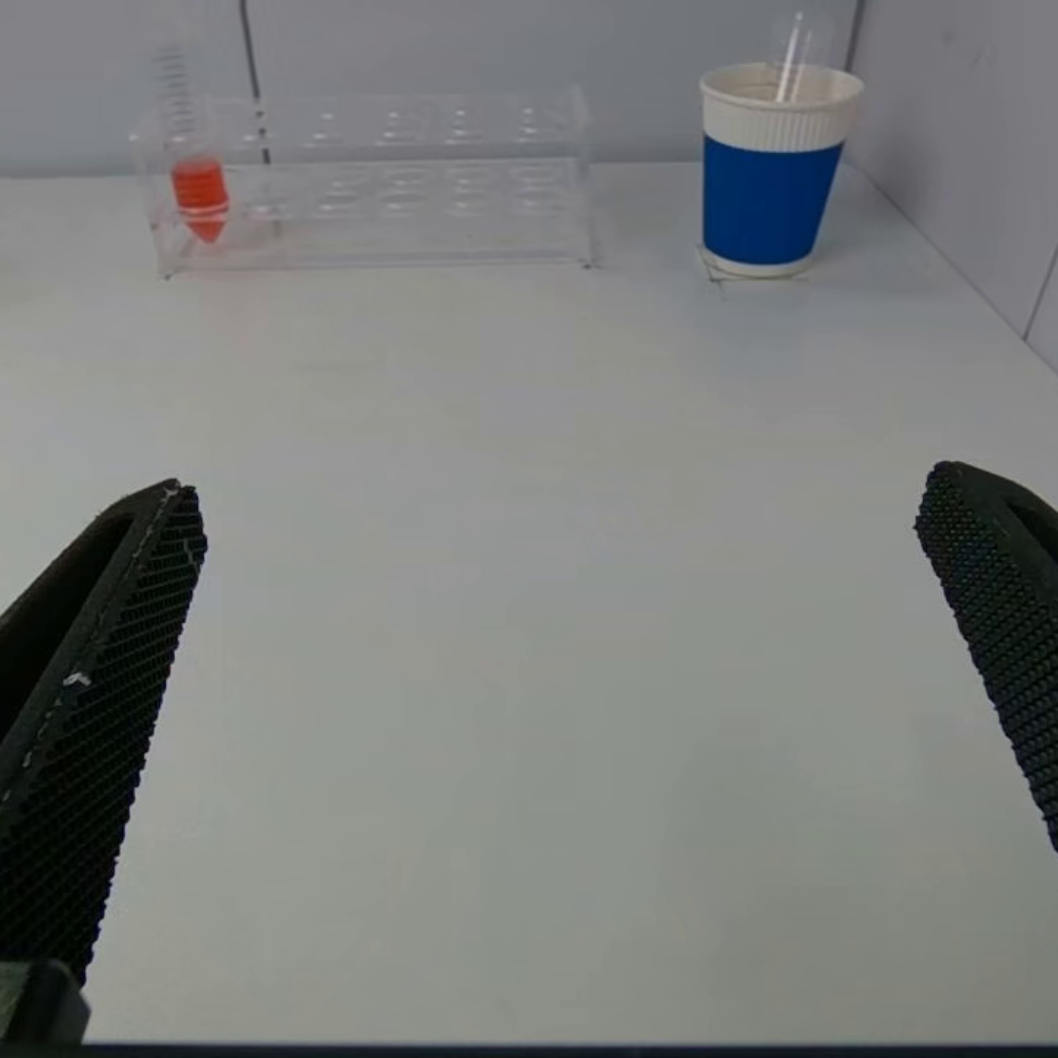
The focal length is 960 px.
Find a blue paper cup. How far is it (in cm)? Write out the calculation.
Position in the image: (770, 141)
Endpoints: (782, 102), (782, 275)
Size in the image = 275 - 102 = 173 px
Actual size ≈ 8.8 cm
Depth = focal length × actual size / size in the image = 960 × 8.8 / 173 = 48.8 cm
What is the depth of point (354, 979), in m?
0.218
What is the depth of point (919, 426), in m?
0.394
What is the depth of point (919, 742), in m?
0.268
